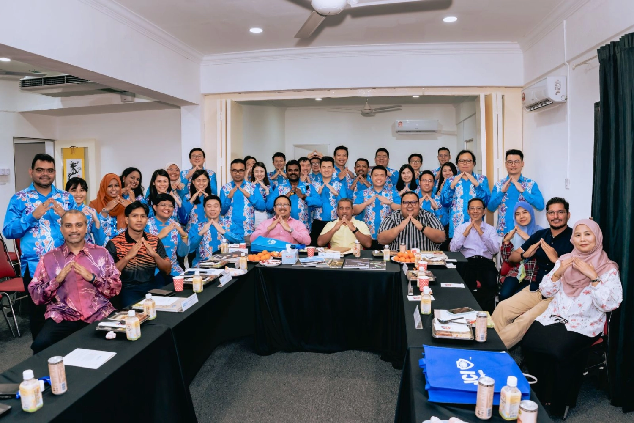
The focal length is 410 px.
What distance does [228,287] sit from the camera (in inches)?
107

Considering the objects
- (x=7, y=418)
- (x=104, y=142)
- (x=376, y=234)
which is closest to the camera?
(x=7, y=418)

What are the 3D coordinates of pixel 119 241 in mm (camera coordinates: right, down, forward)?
(-1365, 209, 2836)

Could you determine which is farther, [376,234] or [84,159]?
[84,159]

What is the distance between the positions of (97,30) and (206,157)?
219cm

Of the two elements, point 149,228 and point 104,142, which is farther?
point 104,142

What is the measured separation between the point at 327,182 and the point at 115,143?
14.2 feet

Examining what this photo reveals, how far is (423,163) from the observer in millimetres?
8328

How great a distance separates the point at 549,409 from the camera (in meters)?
2.33

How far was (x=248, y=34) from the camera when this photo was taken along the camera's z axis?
15.4 ft

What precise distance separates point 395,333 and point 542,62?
3592mm

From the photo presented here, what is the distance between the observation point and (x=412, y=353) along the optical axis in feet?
5.56

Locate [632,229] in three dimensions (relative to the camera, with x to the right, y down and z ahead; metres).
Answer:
(1.86, 0.11, 2.42)

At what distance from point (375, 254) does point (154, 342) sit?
2.01 meters

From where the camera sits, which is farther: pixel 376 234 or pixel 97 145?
pixel 97 145

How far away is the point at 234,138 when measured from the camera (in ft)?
19.0

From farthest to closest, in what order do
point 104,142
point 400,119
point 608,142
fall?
1. point 400,119
2. point 104,142
3. point 608,142

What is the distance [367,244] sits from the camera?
393 cm

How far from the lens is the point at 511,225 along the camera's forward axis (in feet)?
14.3

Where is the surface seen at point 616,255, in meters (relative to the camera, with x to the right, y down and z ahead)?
(1.86, 0.27, 2.54)

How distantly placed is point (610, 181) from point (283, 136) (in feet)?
22.4

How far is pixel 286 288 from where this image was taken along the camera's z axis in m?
3.05

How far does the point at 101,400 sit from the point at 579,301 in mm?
2525
